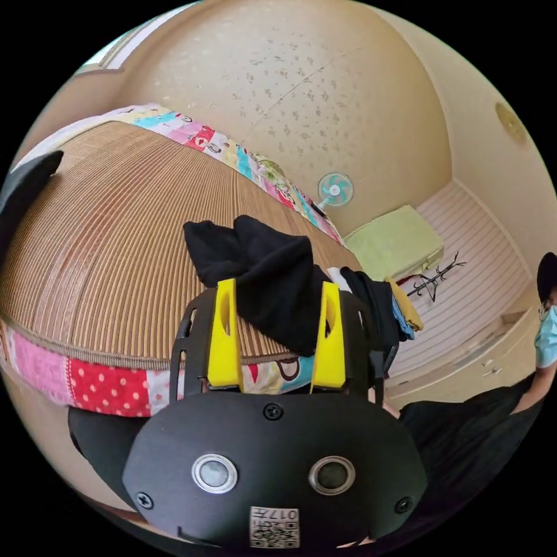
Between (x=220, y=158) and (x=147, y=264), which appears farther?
(x=220, y=158)

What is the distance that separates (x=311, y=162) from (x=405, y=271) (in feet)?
5.809

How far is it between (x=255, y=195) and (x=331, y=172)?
50.84 inches

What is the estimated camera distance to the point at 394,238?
190.0cm

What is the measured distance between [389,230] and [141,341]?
263.0 centimetres

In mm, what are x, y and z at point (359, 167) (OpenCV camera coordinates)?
(869, -1290, 1410)

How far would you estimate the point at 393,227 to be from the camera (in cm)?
193.9

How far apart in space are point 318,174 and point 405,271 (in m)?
1.613

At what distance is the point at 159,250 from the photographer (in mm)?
229

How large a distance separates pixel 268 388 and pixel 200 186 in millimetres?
553

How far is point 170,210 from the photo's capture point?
0.950ft

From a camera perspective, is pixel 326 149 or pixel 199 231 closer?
pixel 199 231

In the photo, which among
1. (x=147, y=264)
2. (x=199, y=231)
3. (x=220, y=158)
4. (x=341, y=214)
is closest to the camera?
(x=147, y=264)

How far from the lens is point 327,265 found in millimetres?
795

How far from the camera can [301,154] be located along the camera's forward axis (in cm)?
124.6

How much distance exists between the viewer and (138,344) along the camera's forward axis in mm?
144

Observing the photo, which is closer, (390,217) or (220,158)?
(220,158)

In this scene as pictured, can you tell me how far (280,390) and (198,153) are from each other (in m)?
0.898

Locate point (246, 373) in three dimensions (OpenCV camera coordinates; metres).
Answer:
(-0.053, 0.137, 0.231)

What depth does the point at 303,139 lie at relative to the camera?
1.122 m

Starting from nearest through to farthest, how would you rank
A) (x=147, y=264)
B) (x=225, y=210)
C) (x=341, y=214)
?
(x=147, y=264) < (x=225, y=210) < (x=341, y=214)

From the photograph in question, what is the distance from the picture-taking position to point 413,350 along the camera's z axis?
76.25 inches

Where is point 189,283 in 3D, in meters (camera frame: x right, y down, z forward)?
(-0.148, -0.002, 0.243)
